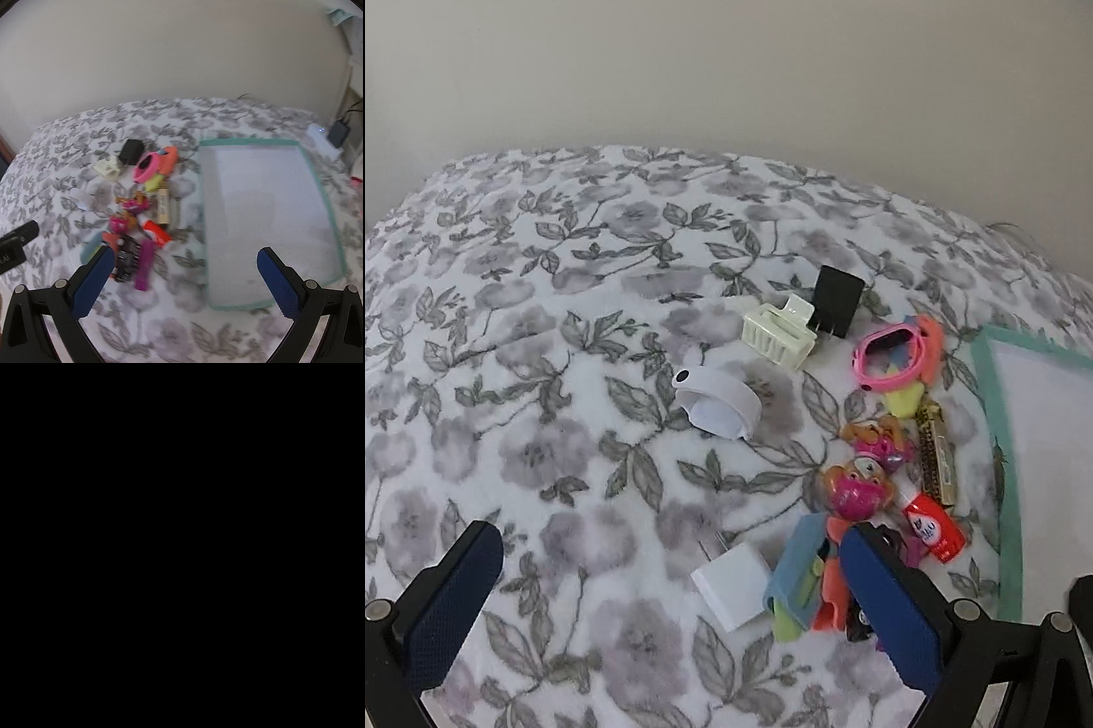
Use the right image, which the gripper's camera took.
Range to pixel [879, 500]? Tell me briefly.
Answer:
Approximately 22.5 cm.
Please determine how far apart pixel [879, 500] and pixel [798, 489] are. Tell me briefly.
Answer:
About 5.8 cm.
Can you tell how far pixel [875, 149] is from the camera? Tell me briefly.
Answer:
Roughly 47.8 cm.
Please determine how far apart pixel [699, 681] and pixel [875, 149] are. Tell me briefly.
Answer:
Just about 61.4 cm.
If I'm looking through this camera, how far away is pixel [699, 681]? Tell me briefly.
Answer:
Around 18.2 cm.
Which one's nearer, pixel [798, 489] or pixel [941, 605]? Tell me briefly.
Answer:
Pixel [941, 605], by the look of it.
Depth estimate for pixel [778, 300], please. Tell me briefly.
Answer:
Roughly 34.7 cm from the viewpoint.
